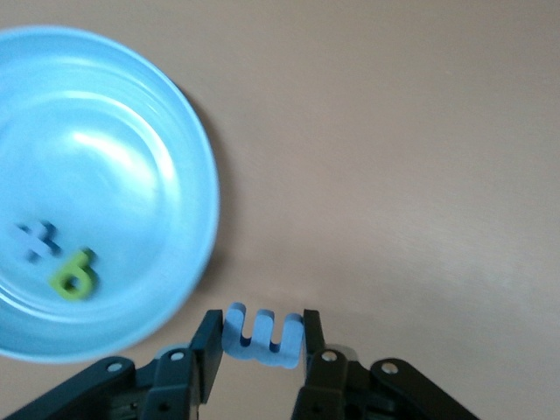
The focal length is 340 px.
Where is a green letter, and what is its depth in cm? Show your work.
Pixel: (73, 275)
Endpoints: (65, 263), (92, 290)
Apparent span = sqrt((92 - 65)**2 + (290 - 263)**2) = 38 px
Real span ~ 2.5 cm
Depth = focal length * real span / apparent span = 340 * 2.5 / 38 = 22.4 cm
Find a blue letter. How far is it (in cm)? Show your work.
Pixel: (262, 331)
Endpoints: (258, 361), (267, 309)
Apparent span = sqrt((267 - 258)**2 + (361 - 309)**2) = 53 px
Real span ~ 2.2 cm
Depth = focal length * real span / apparent span = 340 * 2.2 / 53 = 14.1 cm
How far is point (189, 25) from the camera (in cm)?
22.4
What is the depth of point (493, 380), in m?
0.235
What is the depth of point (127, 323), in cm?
21.1
